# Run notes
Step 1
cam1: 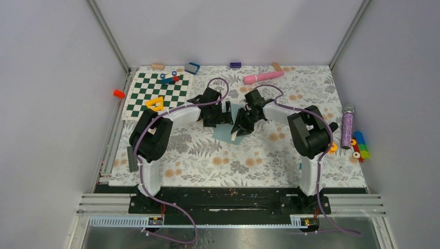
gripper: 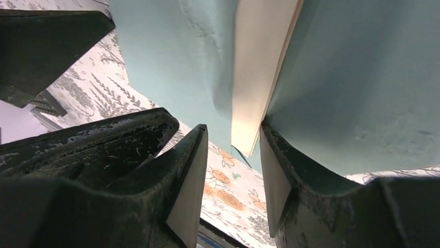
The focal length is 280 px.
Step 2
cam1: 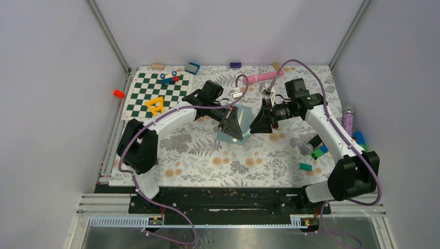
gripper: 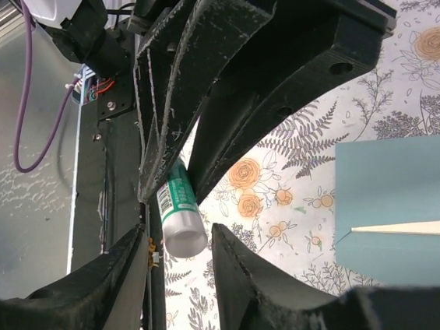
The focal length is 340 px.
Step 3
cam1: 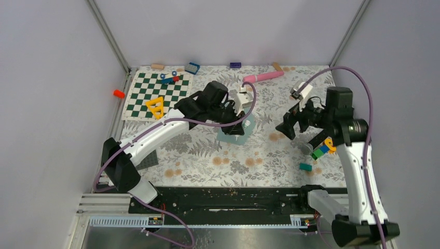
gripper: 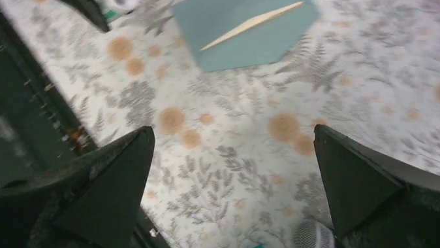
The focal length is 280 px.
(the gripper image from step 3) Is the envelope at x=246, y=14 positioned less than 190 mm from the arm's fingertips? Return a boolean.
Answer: false
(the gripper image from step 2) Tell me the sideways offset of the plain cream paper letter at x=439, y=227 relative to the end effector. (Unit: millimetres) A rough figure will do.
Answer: Should be 228 mm right.
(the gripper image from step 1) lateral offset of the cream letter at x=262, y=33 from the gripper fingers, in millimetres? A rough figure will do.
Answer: Probably 11 mm right.
